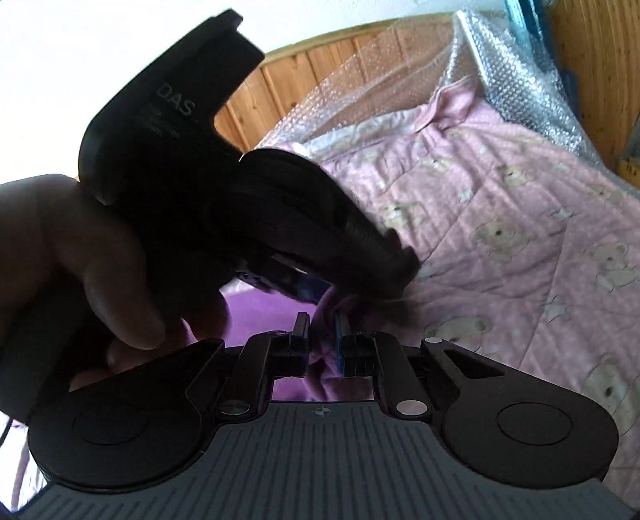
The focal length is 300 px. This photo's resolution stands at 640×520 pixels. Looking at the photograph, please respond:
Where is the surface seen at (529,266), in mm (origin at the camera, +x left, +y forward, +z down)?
(-168, 199, 5)

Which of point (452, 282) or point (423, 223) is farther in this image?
point (423, 223)

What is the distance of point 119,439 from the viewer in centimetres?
4.3

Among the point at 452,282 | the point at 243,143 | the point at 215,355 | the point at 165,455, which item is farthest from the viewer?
the point at 243,143

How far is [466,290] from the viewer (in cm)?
20.8

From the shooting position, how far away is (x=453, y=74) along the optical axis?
1.443ft

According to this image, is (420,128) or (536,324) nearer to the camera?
(536,324)

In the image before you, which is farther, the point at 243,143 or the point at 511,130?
the point at 243,143

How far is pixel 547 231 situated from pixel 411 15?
47.3 cm

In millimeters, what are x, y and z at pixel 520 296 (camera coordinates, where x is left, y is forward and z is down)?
(-147, 184, 27)

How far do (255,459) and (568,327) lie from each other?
0.207 m

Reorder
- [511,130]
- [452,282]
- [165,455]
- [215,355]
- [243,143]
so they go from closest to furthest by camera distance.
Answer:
[165,455]
[215,355]
[452,282]
[511,130]
[243,143]

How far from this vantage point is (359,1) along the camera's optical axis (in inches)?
15.36

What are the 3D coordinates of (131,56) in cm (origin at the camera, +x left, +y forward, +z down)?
(35.5, 38.0, -37.7)

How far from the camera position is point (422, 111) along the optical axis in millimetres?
469

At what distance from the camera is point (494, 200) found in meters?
0.276

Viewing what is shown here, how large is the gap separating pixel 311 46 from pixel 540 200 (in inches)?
17.32

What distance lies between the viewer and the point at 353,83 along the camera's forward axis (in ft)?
1.534

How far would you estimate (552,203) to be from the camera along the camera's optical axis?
24.1cm

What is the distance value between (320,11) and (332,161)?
0.952 ft

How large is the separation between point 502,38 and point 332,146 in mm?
388

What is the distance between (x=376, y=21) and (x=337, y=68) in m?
0.126

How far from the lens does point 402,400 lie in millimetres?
61
